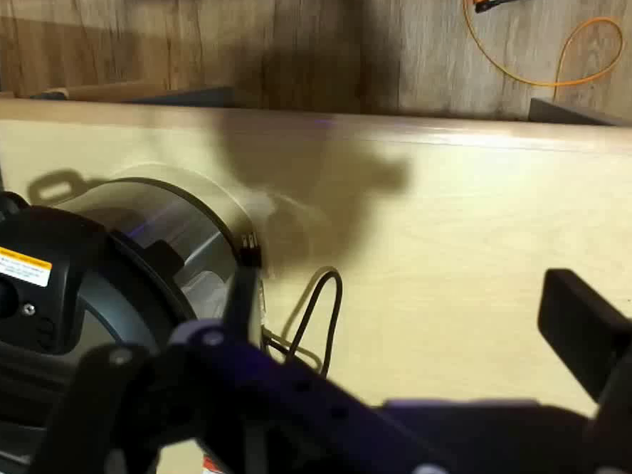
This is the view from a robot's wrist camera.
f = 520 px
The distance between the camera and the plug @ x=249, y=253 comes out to 65.4 centimeters.
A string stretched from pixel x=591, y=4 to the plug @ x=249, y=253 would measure 106.1 centimeters.
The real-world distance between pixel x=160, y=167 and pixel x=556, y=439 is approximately 63.2 centimeters.
